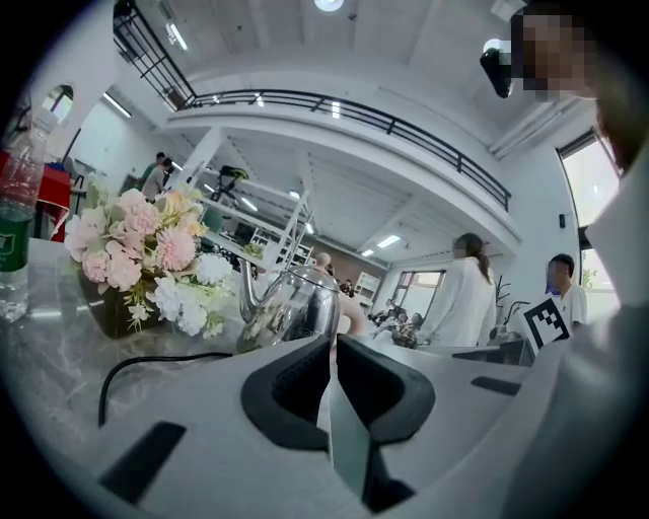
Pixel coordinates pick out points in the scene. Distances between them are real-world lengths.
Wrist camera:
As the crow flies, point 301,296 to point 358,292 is 503 centimeters.
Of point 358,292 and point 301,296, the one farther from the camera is point 358,292.
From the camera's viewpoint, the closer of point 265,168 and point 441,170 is point 441,170.
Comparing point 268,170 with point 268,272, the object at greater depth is point 268,170.
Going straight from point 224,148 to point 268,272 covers 341 centimeters.
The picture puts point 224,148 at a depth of 268 centimeters.
